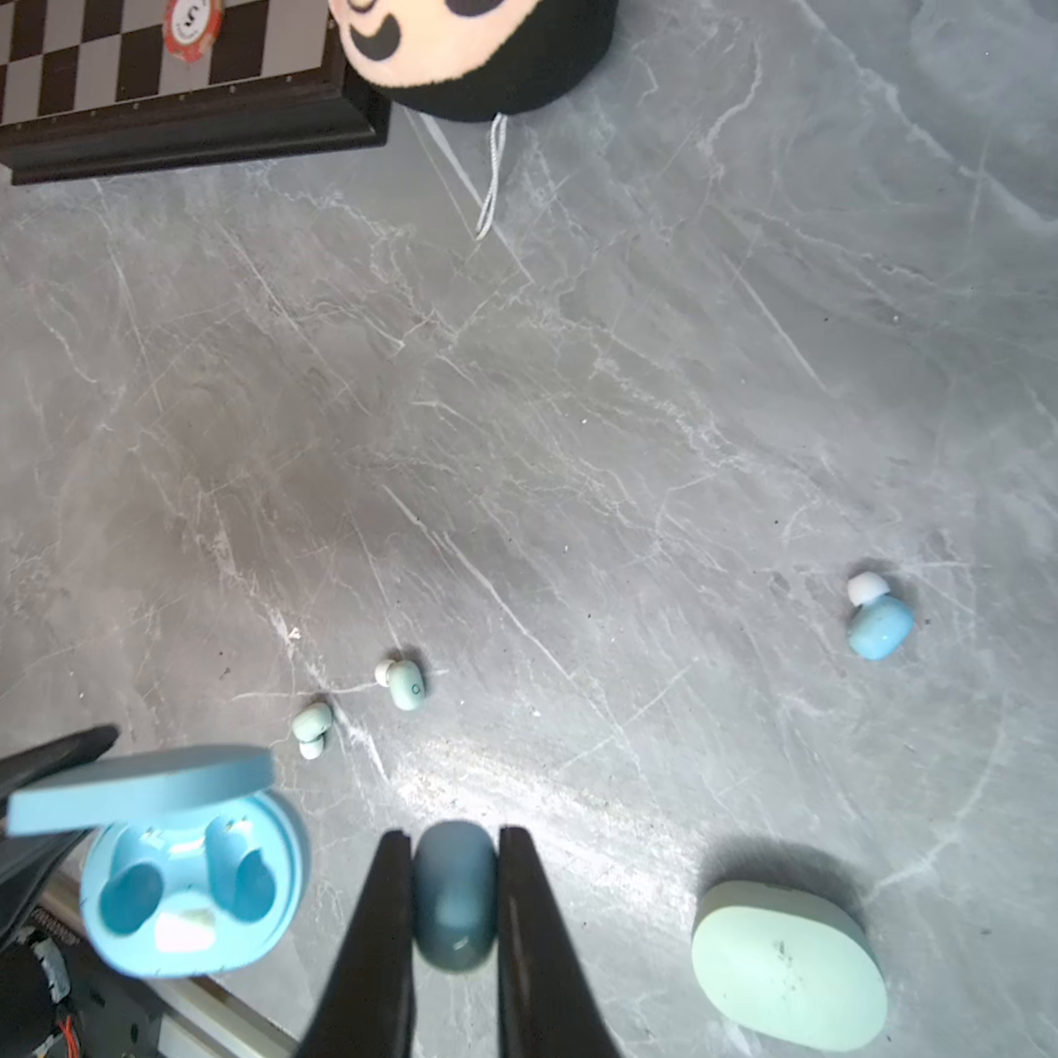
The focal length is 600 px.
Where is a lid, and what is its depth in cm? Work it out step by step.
Location: (159, 784)
Opposite edges: (8, 808), (273, 767)
Span in the image = √((273 − 8)² + (808 − 767)²) = 268 px
Real span ≈ 5.5 cm
Depth = focal length × real span / span in the image = 600 × 5.5 / 268 = 12.3 cm
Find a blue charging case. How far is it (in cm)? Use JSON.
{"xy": [195, 873], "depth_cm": 15.3}
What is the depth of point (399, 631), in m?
0.30
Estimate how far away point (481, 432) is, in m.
0.28
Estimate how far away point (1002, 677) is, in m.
0.20
